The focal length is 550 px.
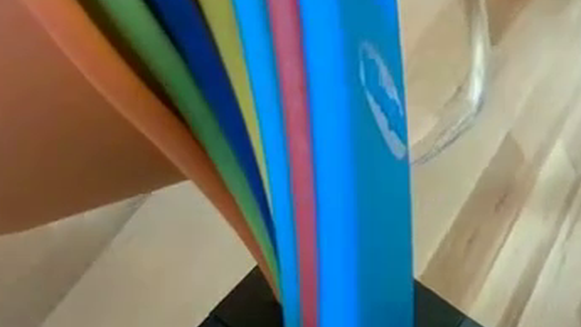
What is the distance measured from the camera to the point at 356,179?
0.204 feet

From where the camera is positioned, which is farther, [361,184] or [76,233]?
[76,233]

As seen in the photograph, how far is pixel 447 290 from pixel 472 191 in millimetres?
59

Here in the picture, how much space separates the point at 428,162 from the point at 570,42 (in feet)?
0.65

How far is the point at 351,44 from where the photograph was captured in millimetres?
62

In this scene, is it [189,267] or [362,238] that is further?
[189,267]

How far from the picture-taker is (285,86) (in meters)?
0.06

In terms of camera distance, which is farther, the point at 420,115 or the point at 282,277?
the point at 420,115

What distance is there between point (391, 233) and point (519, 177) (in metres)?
0.30

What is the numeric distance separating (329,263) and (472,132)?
27.1cm

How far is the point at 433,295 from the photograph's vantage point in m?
0.08

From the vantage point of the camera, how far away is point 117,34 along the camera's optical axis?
0.248 feet

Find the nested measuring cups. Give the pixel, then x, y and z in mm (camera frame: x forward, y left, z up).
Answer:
(155, 56), at (75, 19, 15)

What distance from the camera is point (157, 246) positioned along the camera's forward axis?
18.5cm

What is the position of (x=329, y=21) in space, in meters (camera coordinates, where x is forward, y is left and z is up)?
(0.060, -0.004, 0.015)

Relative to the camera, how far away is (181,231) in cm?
19.2

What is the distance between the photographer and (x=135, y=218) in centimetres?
18.1

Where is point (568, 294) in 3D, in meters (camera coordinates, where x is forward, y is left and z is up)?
(0.373, -0.189, -0.089)
